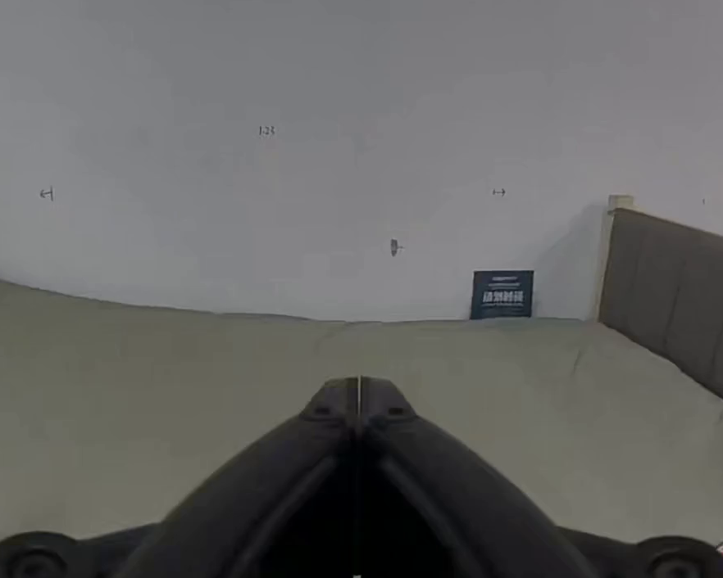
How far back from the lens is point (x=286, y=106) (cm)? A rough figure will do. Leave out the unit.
107
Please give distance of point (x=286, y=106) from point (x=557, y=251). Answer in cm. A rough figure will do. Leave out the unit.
83
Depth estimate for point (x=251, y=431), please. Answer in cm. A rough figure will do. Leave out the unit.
70
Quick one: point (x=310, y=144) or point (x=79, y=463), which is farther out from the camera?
point (x=310, y=144)
